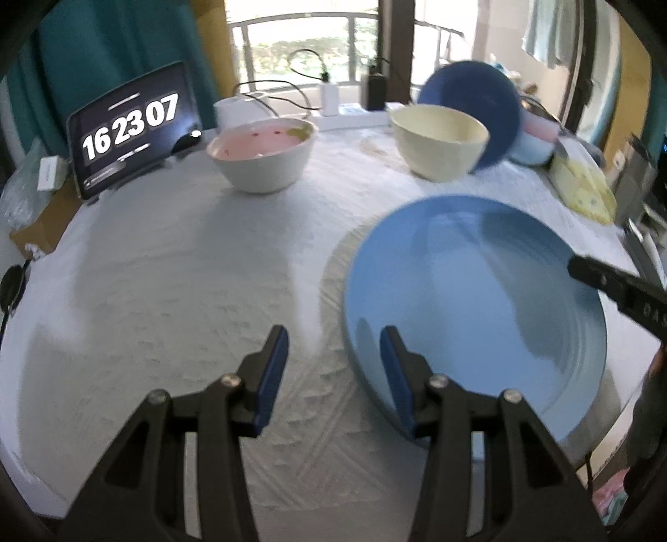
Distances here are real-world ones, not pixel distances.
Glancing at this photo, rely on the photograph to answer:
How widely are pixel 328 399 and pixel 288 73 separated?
2.03 m

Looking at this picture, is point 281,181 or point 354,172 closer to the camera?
point 281,181

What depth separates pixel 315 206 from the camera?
0.802 feet

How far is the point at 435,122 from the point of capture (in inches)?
11.01

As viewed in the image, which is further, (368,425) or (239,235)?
(239,235)

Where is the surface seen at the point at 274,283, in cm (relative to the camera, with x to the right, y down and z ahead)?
(-4.3, 1.0, 18.8)

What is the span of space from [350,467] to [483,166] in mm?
340

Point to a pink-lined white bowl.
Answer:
[262,154]

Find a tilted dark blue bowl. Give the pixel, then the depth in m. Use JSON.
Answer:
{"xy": [479, 99], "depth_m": 0.260}

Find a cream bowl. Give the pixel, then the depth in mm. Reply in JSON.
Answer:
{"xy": [438, 141], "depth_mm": 213}

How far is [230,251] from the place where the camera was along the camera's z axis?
0.684ft

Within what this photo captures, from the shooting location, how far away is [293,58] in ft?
4.51

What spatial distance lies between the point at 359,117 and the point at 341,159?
13.2cm

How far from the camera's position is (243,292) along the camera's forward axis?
182mm

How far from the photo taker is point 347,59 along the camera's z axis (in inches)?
56.67

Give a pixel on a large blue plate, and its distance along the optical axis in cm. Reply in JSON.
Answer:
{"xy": [471, 292], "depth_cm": 15.7}

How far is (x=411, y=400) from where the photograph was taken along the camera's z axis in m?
0.07

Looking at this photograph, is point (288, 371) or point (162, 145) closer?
point (288, 371)

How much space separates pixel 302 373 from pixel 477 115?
392 millimetres

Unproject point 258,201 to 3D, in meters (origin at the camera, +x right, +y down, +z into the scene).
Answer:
(-0.076, -0.070, 0.252)

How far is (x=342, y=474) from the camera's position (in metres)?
0.11

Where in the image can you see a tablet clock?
[129, 129]
